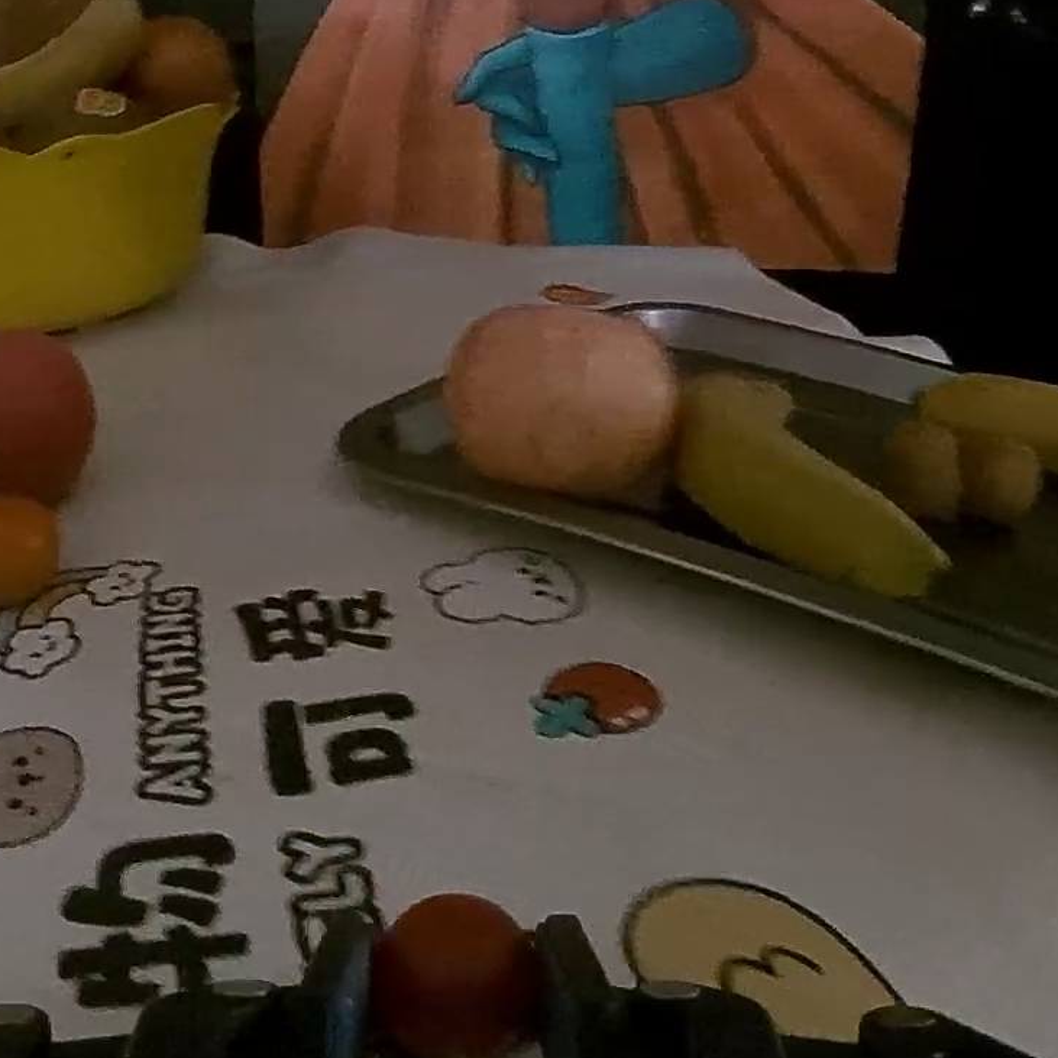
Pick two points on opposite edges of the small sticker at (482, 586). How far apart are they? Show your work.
Physical size ≈ 4.1 cm
Opposite edges: (421, 586), (581, 586)
Apparent size = 581 − 421 = 160 px
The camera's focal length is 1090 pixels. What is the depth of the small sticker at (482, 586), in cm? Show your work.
Distance = focal length × physical size ÷ apparent size = 1090 × 4.1 ÷ 160 = 27.9 cm
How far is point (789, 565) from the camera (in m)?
0.262
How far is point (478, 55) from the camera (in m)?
0.756
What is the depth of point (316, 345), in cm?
44.6
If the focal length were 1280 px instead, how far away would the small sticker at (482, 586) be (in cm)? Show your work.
Distance = focal length × physical size ÷ apparent size = 1280 × 4.1 ÷ 160 = 32.8 cm
